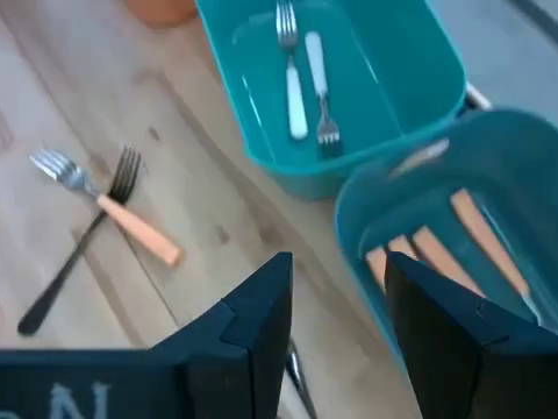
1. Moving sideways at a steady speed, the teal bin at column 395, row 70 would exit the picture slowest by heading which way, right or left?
left
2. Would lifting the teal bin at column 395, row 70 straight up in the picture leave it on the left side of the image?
no
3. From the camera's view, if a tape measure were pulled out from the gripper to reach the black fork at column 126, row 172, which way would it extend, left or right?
left
